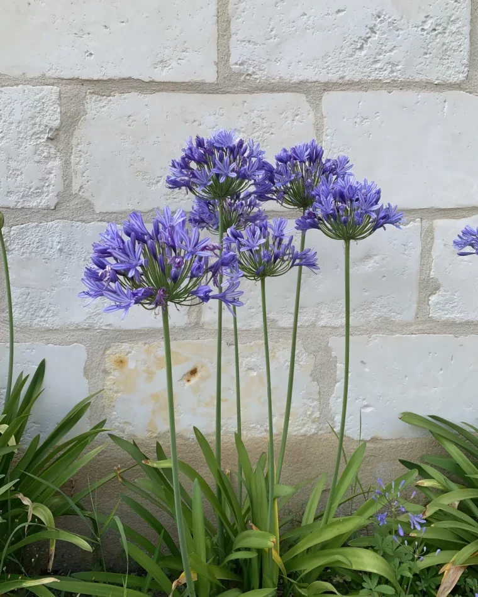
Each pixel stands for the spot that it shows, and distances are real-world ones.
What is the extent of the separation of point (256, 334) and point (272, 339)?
0.16ft

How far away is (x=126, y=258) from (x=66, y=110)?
0.81m

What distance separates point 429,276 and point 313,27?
0.76 metres

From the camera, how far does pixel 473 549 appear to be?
1053mm

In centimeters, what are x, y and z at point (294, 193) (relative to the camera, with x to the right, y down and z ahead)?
(12, -22, 98)

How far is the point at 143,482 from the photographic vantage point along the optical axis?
3.48ft

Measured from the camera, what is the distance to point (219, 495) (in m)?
1.11

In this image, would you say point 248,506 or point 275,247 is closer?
point 275,247

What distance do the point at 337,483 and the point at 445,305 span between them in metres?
0.60

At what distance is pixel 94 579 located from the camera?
1.02m

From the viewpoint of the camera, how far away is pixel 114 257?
0.68 metres

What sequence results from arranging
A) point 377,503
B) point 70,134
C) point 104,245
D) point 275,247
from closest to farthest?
point 104,245
point 275,247
point 377,503
point 70,134

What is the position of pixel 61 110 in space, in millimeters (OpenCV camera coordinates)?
(-481, -510, 1266)

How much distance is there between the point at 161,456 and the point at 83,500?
34 cm

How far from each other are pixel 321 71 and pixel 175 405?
1019mm

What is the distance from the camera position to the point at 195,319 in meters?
1.33

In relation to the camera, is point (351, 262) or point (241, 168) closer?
point (241, 168)

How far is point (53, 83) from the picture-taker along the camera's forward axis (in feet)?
4.11

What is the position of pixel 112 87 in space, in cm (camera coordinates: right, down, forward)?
(-34, -57, 126)

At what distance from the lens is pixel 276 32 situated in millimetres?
1262

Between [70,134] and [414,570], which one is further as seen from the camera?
[70,134]

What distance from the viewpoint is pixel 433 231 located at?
1.33m

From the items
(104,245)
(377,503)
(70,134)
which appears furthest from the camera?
(70,134)
